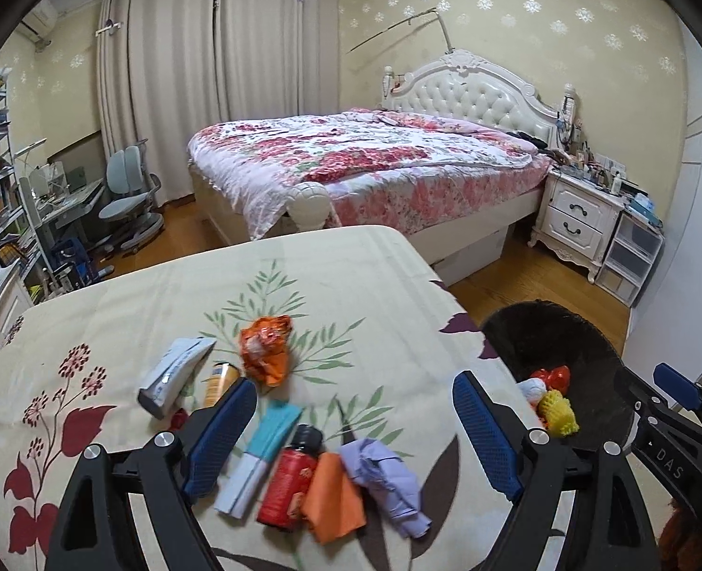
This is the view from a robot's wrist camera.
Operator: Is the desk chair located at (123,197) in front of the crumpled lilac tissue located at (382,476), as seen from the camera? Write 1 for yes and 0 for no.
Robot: 0
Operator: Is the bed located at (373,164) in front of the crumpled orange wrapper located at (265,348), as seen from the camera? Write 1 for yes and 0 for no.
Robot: 0
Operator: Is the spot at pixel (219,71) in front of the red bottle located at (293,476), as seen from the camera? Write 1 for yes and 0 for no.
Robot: 0
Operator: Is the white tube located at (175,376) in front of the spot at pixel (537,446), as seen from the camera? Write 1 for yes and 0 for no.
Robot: 0
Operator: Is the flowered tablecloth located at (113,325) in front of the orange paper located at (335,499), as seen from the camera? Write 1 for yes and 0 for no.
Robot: 0
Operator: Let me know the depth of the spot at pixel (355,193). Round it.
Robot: Around 68 centimetres.
